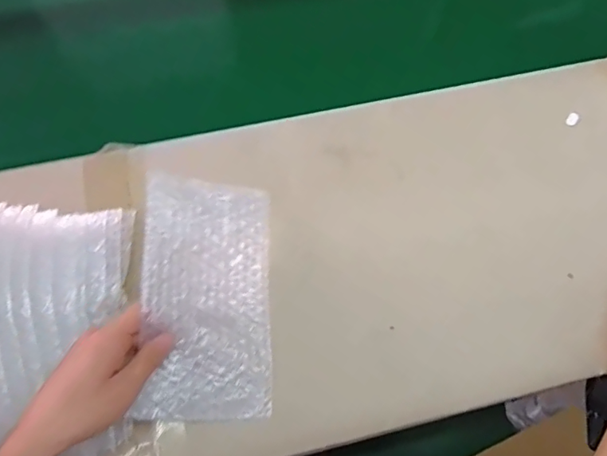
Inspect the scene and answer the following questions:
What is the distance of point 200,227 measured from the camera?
455 millimetres

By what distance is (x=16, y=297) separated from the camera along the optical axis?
0.410m

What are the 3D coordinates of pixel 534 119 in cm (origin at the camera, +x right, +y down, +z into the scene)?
(26.6, -12.4, 56.5)

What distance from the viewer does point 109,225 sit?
0.471 meters

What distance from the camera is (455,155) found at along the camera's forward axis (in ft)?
1.793

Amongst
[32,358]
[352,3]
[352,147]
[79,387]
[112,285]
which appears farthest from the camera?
[352,3]

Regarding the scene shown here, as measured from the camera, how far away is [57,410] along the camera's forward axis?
1.182ft

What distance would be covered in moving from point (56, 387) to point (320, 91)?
0.483 meters

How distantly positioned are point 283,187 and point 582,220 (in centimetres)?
31.9

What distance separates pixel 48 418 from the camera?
357 millimetres

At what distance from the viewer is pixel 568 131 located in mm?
558

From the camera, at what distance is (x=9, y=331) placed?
0.399 metres

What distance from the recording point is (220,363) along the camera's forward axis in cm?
43.1

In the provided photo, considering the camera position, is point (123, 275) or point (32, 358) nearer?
point (32, 358)

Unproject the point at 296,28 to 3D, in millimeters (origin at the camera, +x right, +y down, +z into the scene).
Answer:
(-9, -255, 626)

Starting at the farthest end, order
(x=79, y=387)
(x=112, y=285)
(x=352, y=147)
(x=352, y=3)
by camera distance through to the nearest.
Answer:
(x=352, y=3)
(x=352, y=147)
(x=112, y=285)
(x=79, y=387)

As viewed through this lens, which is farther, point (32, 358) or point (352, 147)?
point (352, 147)

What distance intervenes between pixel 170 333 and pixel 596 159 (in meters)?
0.486

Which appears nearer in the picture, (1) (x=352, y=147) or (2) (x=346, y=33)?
(1) (x=352, y=147)

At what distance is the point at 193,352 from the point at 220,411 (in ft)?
0.187

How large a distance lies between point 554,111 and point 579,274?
19.6 cm

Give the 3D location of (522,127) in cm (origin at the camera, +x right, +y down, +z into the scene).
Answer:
(25.2, -11.5, 56.1)

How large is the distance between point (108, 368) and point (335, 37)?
1.589 ft
